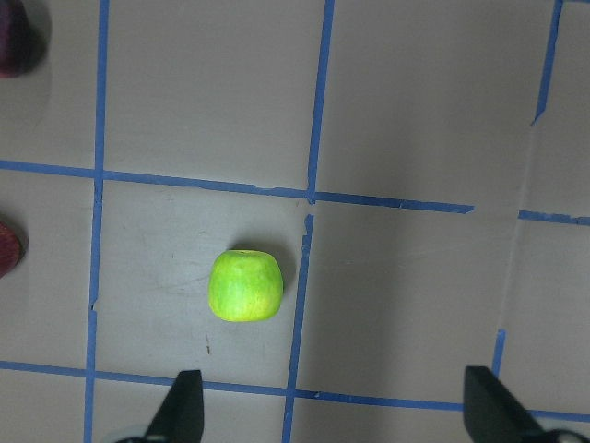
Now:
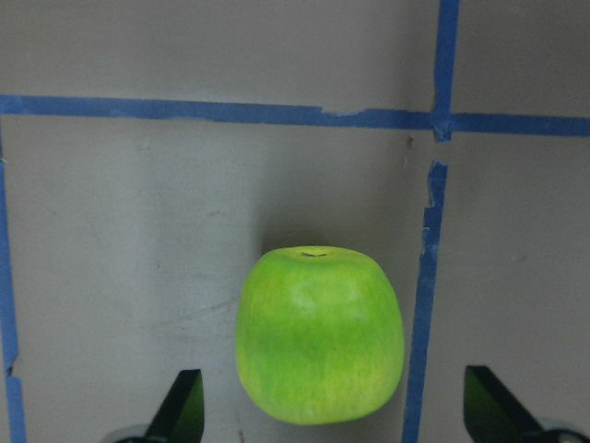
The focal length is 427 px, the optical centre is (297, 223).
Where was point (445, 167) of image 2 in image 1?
[312, 216]
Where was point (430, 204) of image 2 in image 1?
[305, 233]
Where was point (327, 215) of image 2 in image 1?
[256, 235]
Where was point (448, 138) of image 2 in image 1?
[314, 203]
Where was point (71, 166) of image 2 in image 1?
[135, 206]
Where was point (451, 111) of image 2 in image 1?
[315, 190]
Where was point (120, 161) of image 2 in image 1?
[159, 204]
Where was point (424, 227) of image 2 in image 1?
[302, 244]
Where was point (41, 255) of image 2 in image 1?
[115, 248]
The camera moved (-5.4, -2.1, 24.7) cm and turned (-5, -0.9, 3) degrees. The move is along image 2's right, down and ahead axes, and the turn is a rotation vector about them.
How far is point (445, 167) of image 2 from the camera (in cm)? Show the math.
Match in image 1: (312, 216)
Lens distortion: small
With the camera's turn undone = (312, 216) rotated by (5, 0.9, -3) degrees = (317, 178)
Disparity in x = 317 - 445 = -128 px
Pixels from centre = 317 - 297 = 20 px
Depth = (focal length × move right - pixels from centre × move ahead) / disparity = (427 × (-5.4) - 20 × 24.7) / (-128) = (-2305.8 - 494) / (-128) = -2799.8 / (-128) = 21.9 cm
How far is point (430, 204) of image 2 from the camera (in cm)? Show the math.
Match in image 1: (305, 233)
Lens distortion: small
With the camera's turn undone = (305, 233) rotated by (5, 0.9, -3) degrees = (311, 195)
Disparity in x = 311 - 430 = -119 px
Pixels from centre = 311 - 297 = 14 px
Depth = (focal length × move right - pixels from centre × move ahead) / disparity = (427 × (-5.4) - 14 × 24.7) / (-119) = (-2305.8 - 345.8) / (-119) = -2651.6 / (-119) = 22.3 cm
